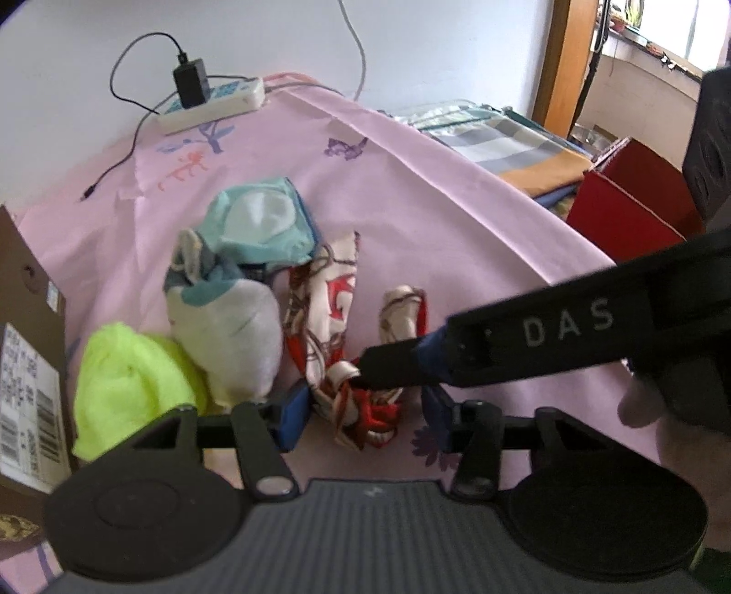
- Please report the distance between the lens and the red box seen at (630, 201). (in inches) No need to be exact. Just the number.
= 11
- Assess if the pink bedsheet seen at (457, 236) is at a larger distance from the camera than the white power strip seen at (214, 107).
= no
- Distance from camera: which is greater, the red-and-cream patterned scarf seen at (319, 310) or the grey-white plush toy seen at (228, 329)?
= red-and-cream patterned scarf
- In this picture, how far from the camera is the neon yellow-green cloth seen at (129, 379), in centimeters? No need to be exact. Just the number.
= 11
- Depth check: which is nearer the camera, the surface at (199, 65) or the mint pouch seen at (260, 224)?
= mint pouch seen at (260, 224)
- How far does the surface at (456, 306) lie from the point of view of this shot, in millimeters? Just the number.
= 198
